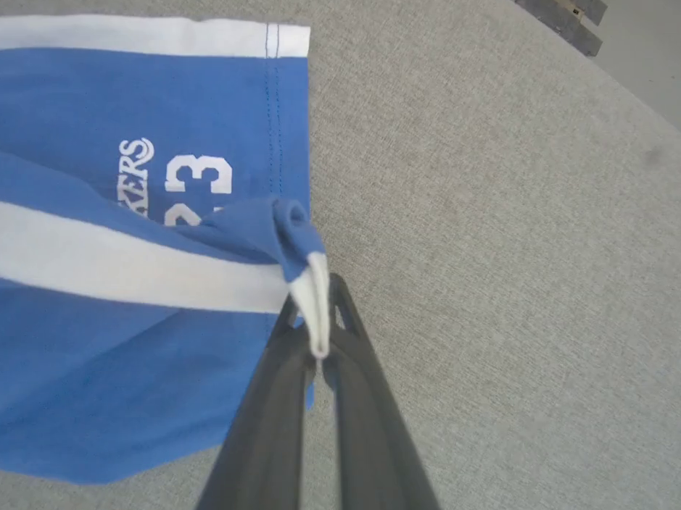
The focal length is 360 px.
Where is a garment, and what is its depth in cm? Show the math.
Pixel: (75, 148)
Edges: (84, 16), (84, 482)
Size in the image = 482 − 16 = 466 px
True size ≈ 21.2 cm
Depth = focal length × true size / size in the image = 360 × 21.2 / 466 = 16.4 cm
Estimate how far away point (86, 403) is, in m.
0.143
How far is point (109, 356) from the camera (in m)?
0.141
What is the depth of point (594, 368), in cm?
19.1
